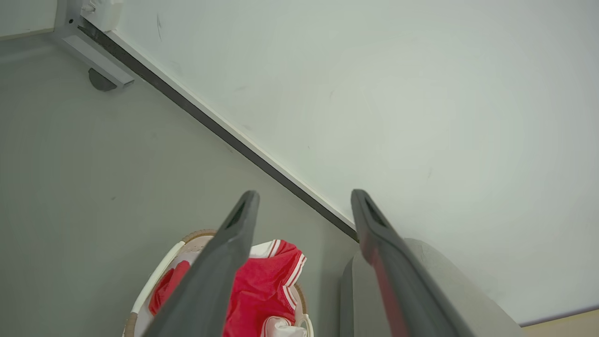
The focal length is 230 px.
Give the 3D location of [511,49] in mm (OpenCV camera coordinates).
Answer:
(516, -315, 528)

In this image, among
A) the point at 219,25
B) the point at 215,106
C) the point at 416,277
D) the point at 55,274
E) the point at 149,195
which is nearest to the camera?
the point at 416,277

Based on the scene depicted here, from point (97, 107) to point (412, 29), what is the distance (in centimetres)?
80.1

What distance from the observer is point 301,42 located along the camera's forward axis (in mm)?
588

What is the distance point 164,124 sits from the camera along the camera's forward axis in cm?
66.3

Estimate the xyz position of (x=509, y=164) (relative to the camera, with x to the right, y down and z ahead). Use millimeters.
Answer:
(668, -43, 705)

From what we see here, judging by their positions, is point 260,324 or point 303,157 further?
point 303,157

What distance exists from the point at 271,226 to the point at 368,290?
13.47 inches

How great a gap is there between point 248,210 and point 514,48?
2.523ft

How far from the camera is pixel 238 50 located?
2.032ft

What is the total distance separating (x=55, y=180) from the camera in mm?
418

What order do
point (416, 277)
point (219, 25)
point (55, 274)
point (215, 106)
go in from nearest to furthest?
point (416, 277) < point (55, 274) < point (219, 25) < point (215, 106)

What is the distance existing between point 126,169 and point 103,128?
0.12 metres

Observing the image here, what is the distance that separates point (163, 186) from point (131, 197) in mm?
77

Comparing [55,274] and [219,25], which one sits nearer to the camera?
[55,274]

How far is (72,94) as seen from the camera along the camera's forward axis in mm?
521

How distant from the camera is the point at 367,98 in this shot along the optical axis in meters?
0.65

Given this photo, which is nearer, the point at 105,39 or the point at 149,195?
the point at 149,195

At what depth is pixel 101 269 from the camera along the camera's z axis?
15.69 inches

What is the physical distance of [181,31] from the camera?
0.61m

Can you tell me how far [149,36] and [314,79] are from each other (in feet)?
1.60

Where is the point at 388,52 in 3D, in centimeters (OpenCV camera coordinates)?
(22.6, -32.2, 57.4)

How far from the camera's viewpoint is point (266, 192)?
804 millimetres
